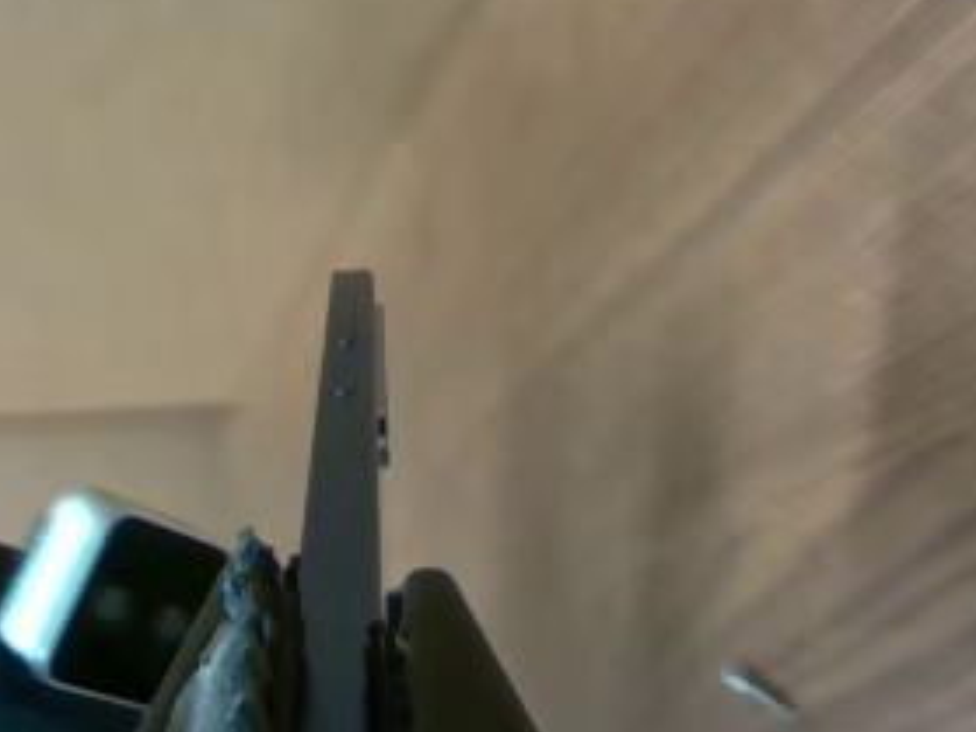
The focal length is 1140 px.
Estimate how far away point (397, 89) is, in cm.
56.7
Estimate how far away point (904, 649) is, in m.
0.28
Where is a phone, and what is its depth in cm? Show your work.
Position in the image: (117, 576)
Endpoints: (58, 683), (149, 513)
Size in pixels = √((149 - 58)² + (683 - 513)²) = 193 px
Physical size ≈ 4.3 cm
Distance from the camera = focal length × physical size / size in pixels = 1140 × 4.3 / 193 = 25.4 cm
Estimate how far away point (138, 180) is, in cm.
60.7
